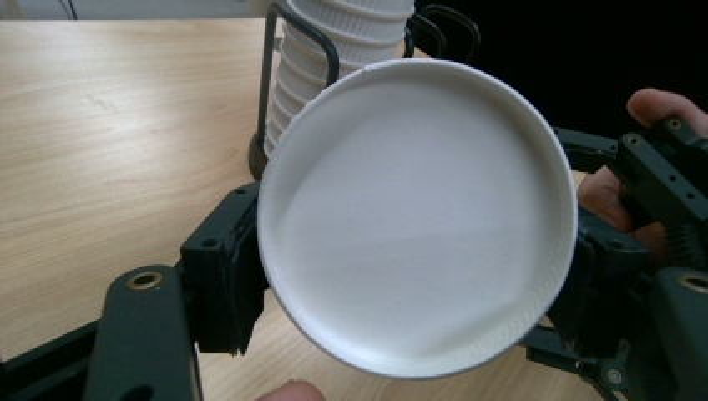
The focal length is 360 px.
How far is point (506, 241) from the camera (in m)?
0.081
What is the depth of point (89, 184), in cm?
24.0
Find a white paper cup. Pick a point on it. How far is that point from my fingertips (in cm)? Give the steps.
Where the fingertips would meet: pixel (386, 207), depth ≈ 11.2 cm
White paper cup: pixel (419, 208), depth ≈ 8.2 cm
Forward = object depth - fingertip depth = 8.2 - 11.2 = -3.0 cm
Right of the fingertips ≈ 0.5 cm
Down from the fingertips ≈ 0.0 cm
Distance = √(forward² + right² + down²) = √((-3.0)² + 0.5² + 0.0²) = 3.0 cm
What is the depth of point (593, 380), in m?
0.150
